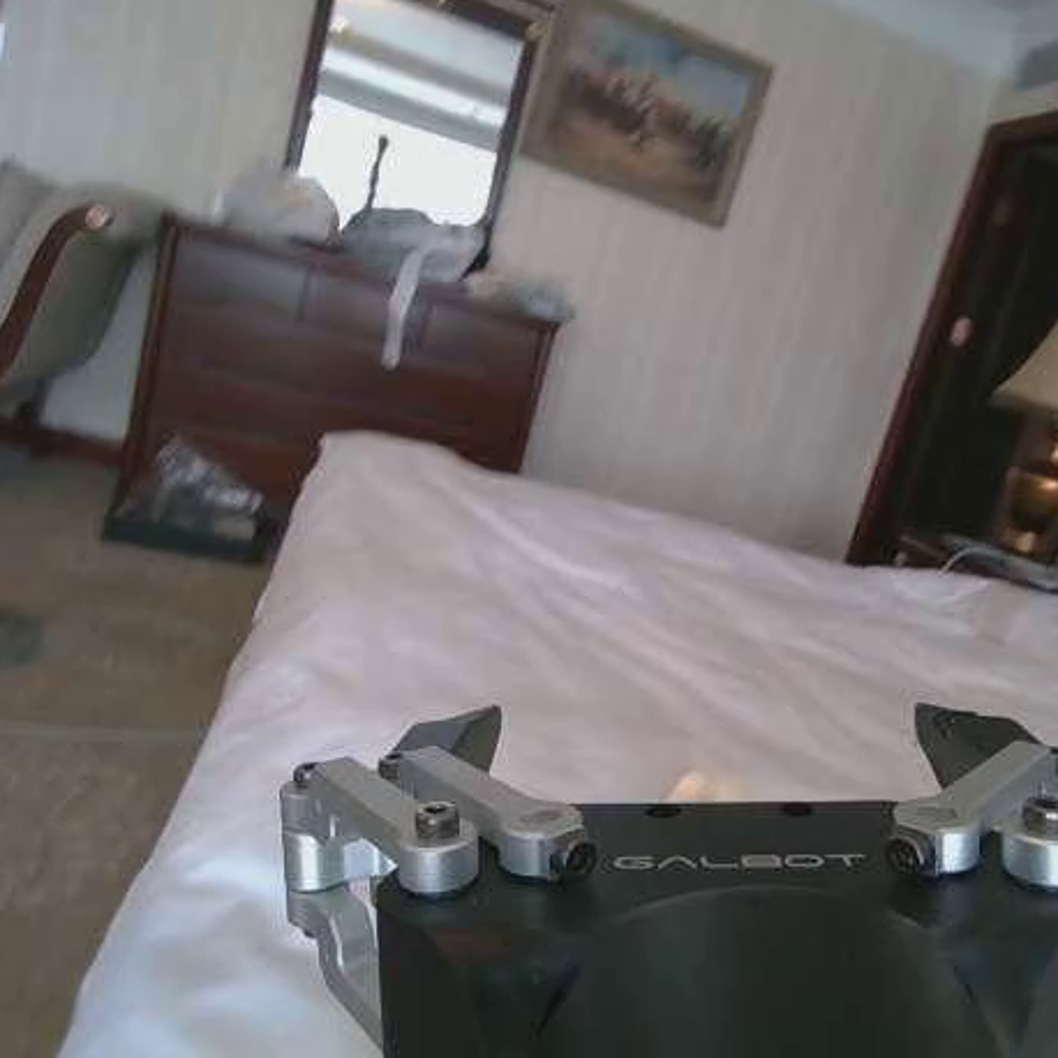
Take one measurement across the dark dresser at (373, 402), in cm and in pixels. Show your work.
Actual size ≈ 114.9 cm
Edges: (142, 361), (528, 430)
Size in pixels = √((528 - 142)² + (430 - 361)²) = 392 px
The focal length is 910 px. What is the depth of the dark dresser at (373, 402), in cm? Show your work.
Distance = focal length × actual size / size in pixels = 910 × 114.9 / 392 = 266.7 cm
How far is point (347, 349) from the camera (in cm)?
277.5
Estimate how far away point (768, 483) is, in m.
3.851
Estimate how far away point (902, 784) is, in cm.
74.6
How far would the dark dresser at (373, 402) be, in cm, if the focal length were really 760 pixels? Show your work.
Distance = focal length × actual size / size in pixels = 760 × 114.9 / 392 = 222.8 cm
